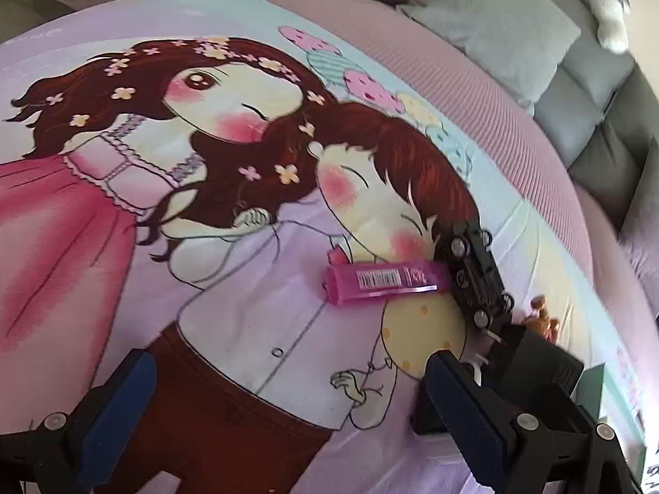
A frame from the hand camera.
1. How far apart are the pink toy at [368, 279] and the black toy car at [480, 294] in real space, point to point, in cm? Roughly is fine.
7 cm
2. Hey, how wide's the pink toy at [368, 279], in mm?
17 mm
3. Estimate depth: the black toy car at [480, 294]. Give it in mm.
165 mm
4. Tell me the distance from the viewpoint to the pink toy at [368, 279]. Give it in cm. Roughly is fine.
15 cm
